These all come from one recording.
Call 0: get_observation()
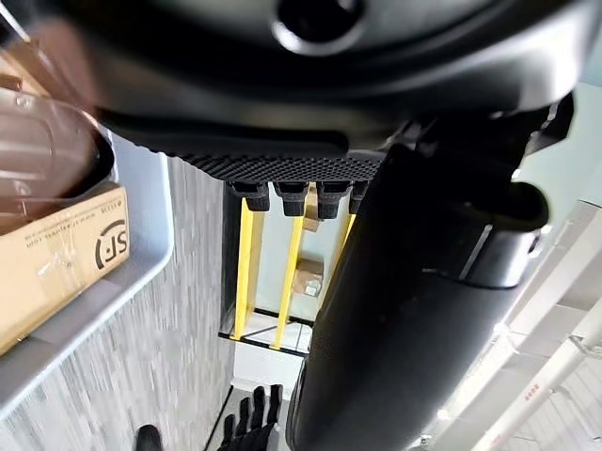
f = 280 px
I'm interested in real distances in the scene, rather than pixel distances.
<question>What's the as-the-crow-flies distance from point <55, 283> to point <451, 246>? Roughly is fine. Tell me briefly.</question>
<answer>About 524 mm.</answer>
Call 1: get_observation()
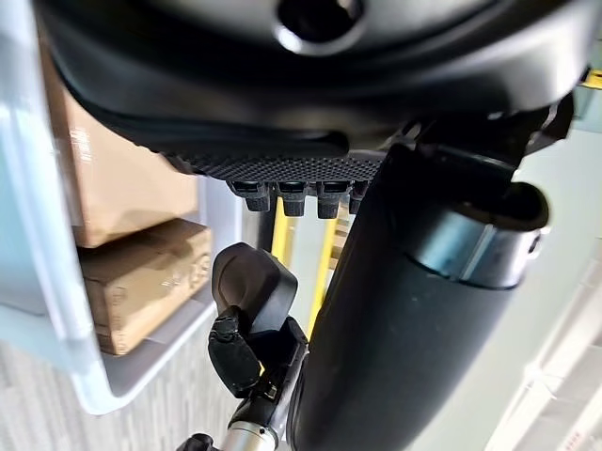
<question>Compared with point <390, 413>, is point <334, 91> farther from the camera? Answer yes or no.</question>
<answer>no</answer>
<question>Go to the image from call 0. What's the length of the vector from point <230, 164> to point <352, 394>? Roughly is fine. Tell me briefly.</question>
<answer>They're about 73 mm apart.</answer>
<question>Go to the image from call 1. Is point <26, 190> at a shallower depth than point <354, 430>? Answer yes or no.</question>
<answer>no</answer>
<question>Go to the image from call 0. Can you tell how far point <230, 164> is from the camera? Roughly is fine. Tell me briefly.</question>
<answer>84 mm or so.</answer>
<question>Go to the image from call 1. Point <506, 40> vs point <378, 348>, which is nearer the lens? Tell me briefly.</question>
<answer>Point <506, 40> sits closer.</answer>
